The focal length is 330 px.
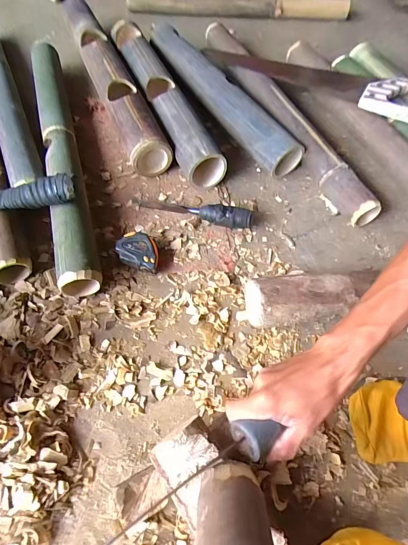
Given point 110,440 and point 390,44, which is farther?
point 390,44

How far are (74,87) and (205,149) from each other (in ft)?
1.375

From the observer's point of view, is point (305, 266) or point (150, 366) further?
point (305, 266)

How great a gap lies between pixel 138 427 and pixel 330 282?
330 millimetres

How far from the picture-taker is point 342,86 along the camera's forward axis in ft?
2.242

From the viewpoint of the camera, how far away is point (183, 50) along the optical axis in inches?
29.21

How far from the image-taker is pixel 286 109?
0.658 m

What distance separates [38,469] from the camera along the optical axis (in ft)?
1.232

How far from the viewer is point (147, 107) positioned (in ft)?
2.106

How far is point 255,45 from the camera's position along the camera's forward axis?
96.8 centimetres

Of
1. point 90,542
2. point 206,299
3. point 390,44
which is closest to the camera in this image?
point 90,542

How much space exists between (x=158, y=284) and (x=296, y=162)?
1.156 feet

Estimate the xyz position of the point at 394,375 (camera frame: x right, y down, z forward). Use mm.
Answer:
(274, 148, 480)

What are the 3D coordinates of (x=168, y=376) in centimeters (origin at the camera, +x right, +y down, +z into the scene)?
(-5.0, 14.6, 45.7)

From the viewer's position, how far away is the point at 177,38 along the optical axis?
77.2 cm

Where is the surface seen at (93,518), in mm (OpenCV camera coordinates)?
(-130, 287, 378)

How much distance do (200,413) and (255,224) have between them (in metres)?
0.327

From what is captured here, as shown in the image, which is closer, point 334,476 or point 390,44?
point 334,476

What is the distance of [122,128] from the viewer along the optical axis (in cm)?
60.1

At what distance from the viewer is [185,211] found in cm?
58.5

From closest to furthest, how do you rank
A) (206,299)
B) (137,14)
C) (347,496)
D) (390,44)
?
(347,496) < (206,299) < (390,44) < (137,14)

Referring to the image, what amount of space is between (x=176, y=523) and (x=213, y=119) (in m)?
0.700

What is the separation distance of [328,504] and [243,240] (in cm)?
38.8
